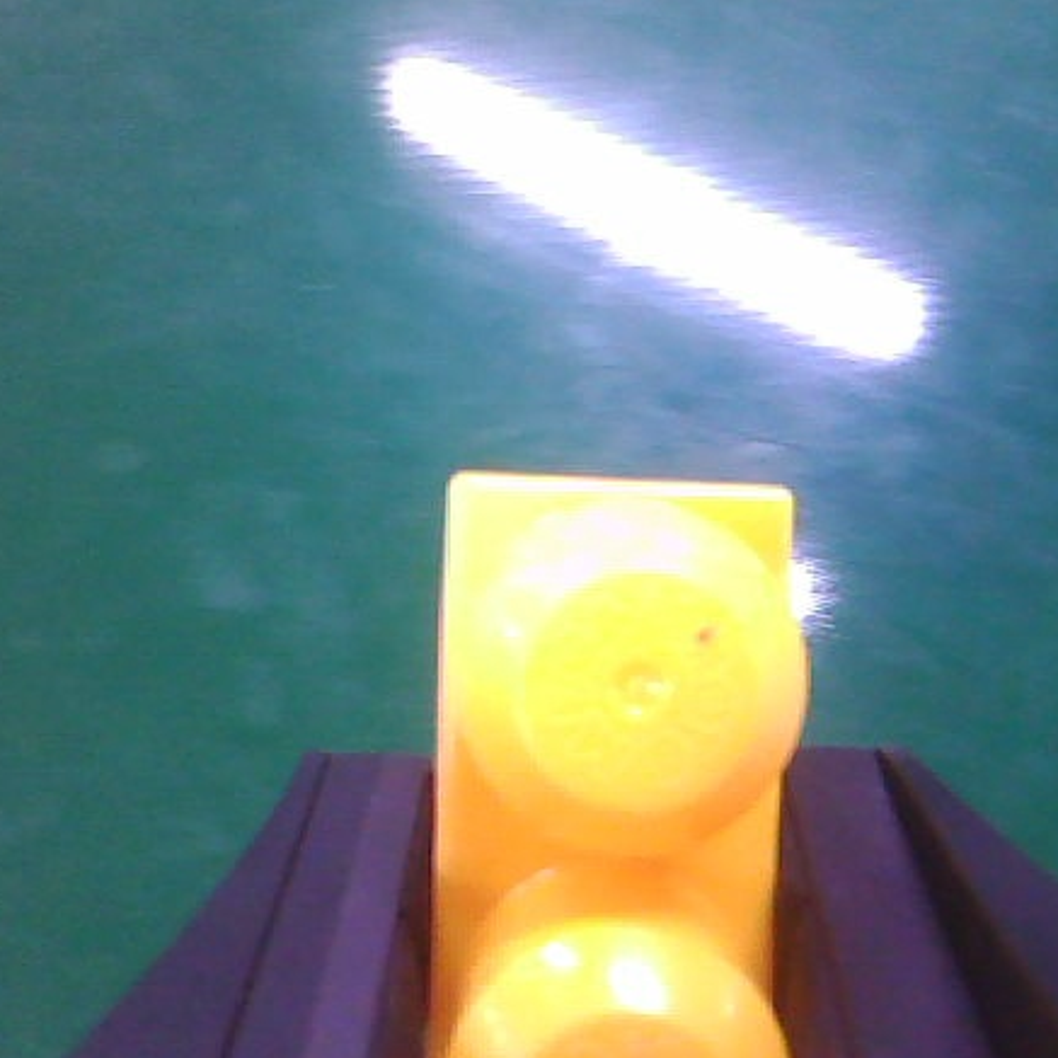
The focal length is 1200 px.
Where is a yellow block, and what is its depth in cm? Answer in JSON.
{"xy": [621, 637], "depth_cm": 9.1}
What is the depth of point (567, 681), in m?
0.09
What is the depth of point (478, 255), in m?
0.33
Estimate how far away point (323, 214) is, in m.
0.33
